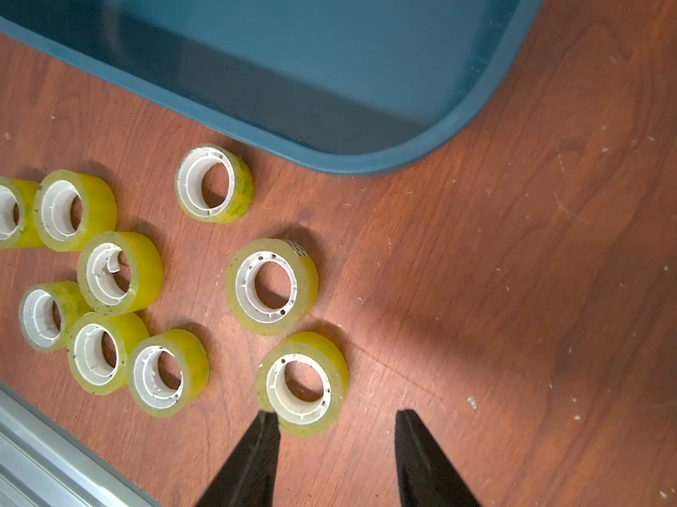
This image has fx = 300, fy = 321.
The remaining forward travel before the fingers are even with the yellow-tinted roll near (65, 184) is 12 centimeters.
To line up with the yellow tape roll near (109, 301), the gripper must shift left.
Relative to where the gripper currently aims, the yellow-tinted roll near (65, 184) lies 18 centimeters left and 5 centimeters up.
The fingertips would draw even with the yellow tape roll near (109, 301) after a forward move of 9 centimeters.
